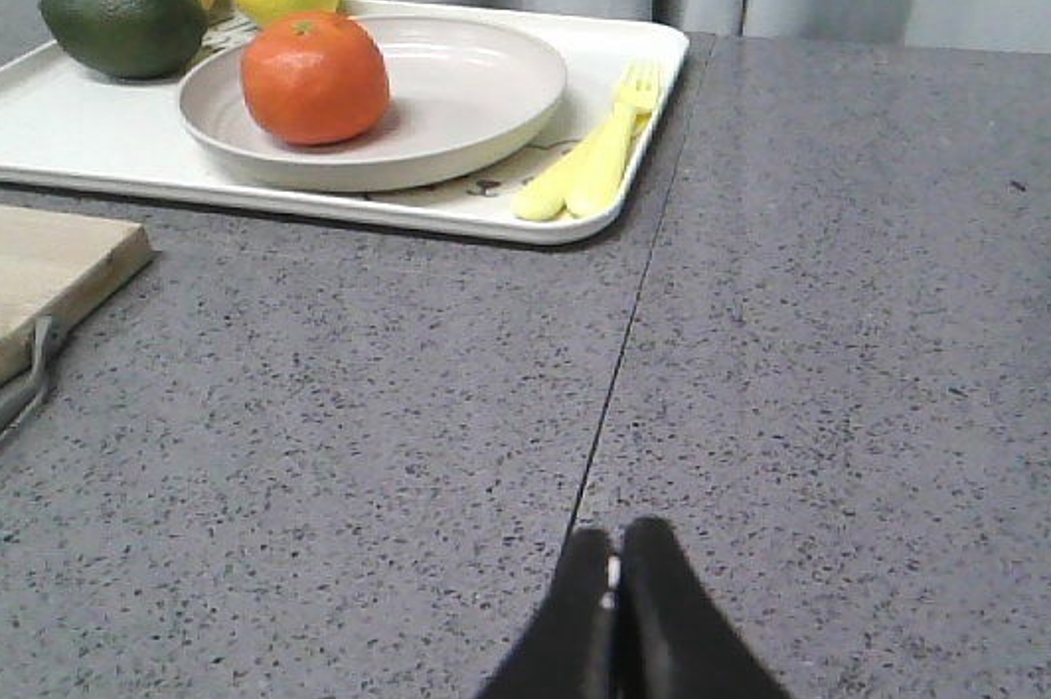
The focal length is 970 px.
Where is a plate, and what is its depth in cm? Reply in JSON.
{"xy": [473, 89], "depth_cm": 57.3}
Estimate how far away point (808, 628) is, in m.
0.273
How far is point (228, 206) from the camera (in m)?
0.463
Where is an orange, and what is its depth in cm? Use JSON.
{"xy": [315, 76], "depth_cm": 46.6}
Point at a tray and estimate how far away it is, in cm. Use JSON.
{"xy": [87, 127], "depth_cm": 52.8}
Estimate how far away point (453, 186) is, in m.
0.477
